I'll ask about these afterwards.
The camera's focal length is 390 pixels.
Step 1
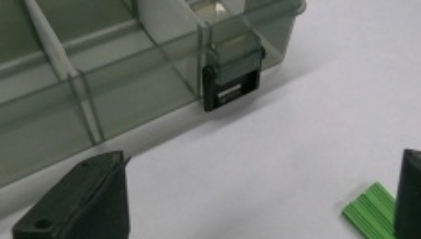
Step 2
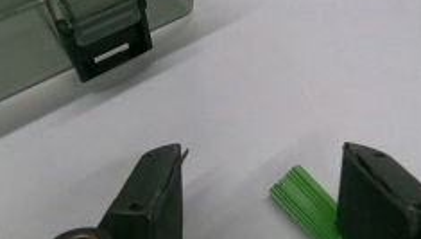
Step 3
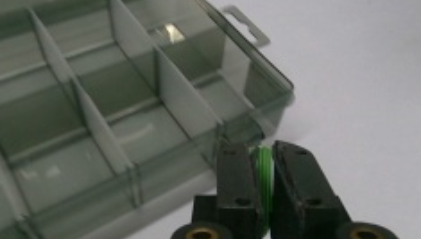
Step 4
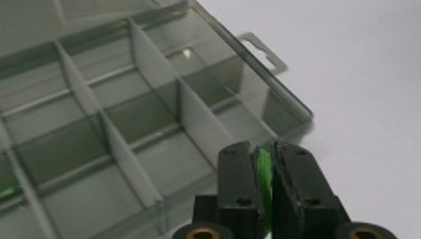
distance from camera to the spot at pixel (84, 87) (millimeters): 220
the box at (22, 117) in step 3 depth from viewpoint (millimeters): 199
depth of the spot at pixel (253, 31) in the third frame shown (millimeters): 251
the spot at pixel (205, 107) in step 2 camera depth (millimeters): 132
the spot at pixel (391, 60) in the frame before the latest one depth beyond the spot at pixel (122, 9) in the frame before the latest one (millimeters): 55
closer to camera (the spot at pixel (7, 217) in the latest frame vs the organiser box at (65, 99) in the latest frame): spot at pixel (7, 217) in the latest frame
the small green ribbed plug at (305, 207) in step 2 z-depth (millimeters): 111
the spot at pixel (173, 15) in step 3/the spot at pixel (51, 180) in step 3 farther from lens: spot at pixel (173, 15) in step 3
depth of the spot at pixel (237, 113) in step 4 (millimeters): 266
